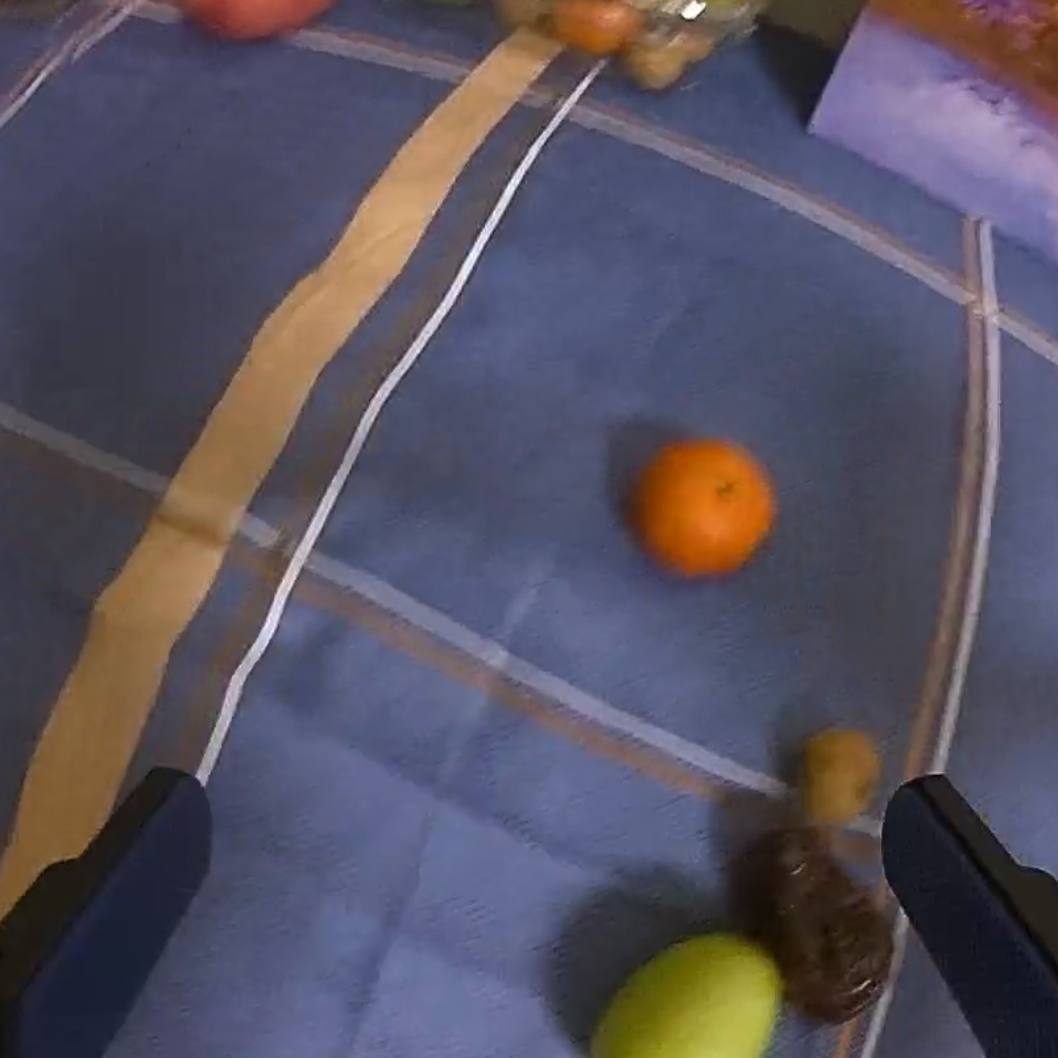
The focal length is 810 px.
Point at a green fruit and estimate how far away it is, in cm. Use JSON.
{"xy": [687, 1028], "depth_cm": 15.6}
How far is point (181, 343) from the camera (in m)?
0.236
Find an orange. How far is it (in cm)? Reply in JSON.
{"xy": [702, 503], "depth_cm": 21.4}
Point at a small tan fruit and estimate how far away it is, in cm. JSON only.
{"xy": [838, 774], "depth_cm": 20.0}
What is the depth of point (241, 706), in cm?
19.8
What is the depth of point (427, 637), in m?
0.214
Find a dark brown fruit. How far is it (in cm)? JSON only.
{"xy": [821, 922], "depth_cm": 17.5}
